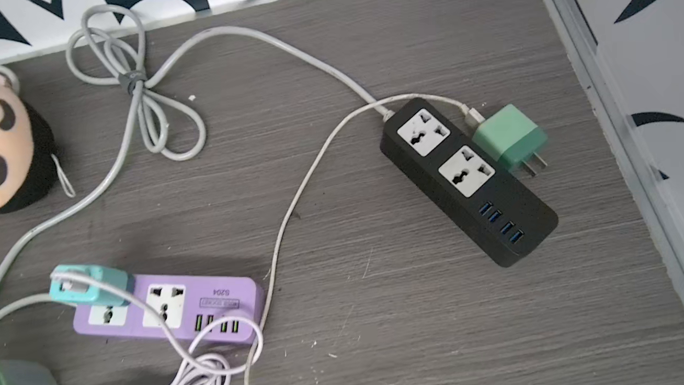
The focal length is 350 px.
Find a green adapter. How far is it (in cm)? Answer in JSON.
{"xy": [510, 136], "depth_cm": 31.2}
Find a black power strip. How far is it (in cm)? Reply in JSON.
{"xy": [471, 179], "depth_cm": 29.8}
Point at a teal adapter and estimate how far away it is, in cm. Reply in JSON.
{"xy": [84, 291], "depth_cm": 26.0}
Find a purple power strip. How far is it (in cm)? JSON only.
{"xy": [172, 307], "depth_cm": 29.3}
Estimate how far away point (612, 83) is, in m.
0.382
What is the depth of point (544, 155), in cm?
32.8
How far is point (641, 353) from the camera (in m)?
0.270
